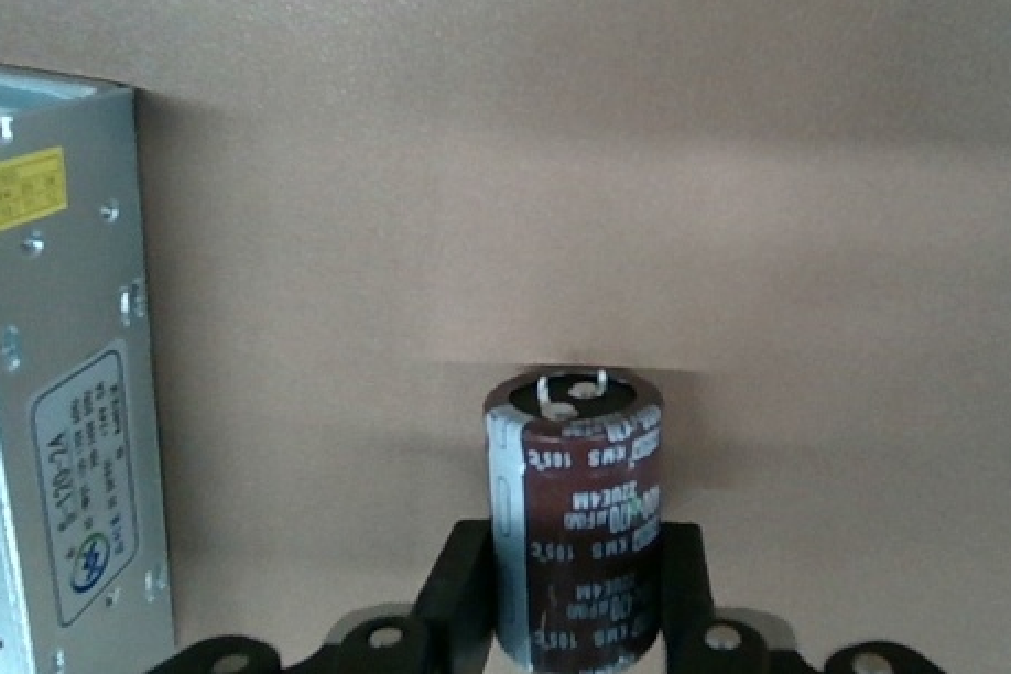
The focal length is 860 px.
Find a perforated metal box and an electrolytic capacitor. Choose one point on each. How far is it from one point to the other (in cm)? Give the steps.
Perforated metal box: at (40, 523), depth ≈ 14.2 cm
Electrolytic capacitor: at (573, 435), depth ≈ 13.2 cm
Offset across the image ≈ 9.2 cm
Depth offset = 14.2 - 13.2 = 1.0 cm
Distance = sqrt(offset across the image^2 + depth offset^2) = sqrt(9.2^2 + 1.0^2) = 9.3 cm
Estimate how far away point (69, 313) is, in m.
0.141
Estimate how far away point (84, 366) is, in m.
0.147
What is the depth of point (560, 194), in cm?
14.7
